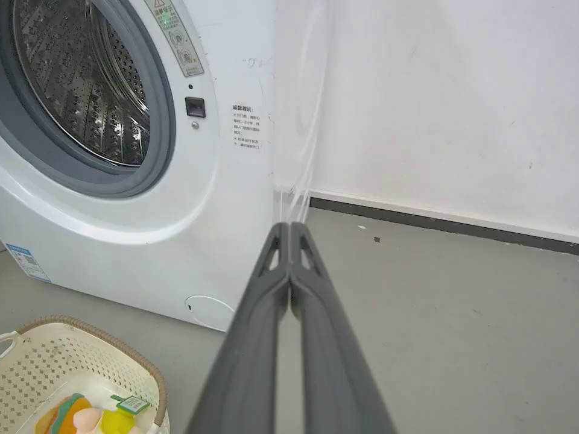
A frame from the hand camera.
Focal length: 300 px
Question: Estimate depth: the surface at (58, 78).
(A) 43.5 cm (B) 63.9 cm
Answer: (B) 63.9 cm

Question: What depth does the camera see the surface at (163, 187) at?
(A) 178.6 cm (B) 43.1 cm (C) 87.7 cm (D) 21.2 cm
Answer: (B) 43.1 cm

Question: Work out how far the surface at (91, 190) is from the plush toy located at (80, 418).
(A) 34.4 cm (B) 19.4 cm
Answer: (A) 34.4 cm

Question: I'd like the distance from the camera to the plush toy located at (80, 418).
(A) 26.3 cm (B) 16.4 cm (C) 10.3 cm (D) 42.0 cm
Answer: (D) 42.0 cm

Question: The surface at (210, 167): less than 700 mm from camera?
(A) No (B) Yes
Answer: (B) Yes

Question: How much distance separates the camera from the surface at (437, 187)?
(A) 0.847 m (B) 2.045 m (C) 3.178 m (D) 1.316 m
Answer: (A) 0.847 m

